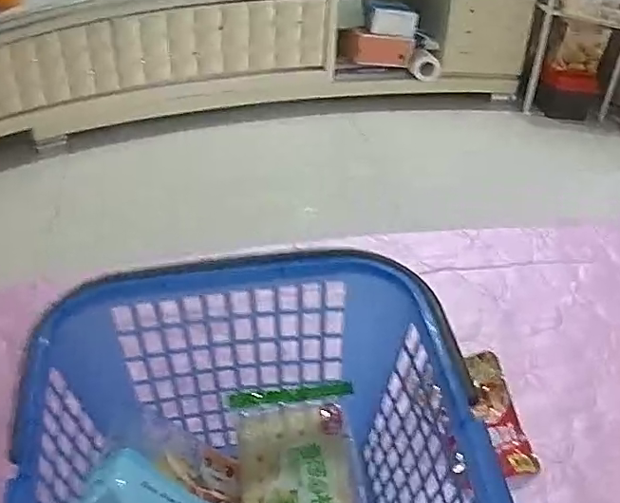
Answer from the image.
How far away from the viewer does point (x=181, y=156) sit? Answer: Around 1402 millimeters.
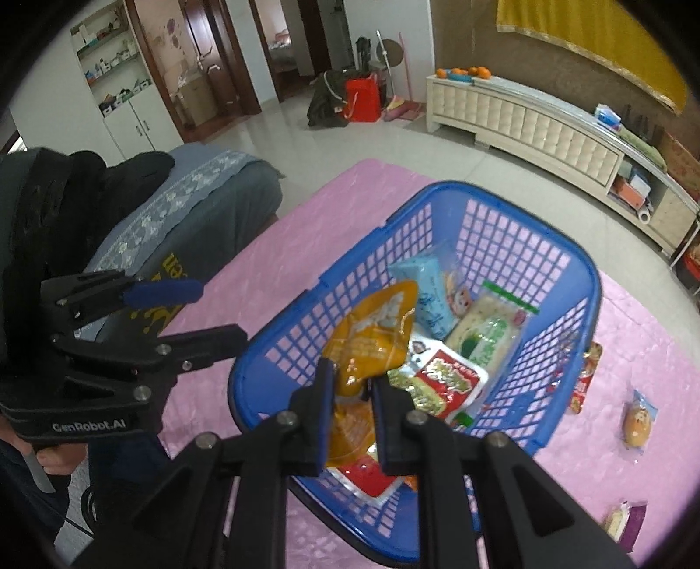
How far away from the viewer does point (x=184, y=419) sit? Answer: Around 255 millimeters.
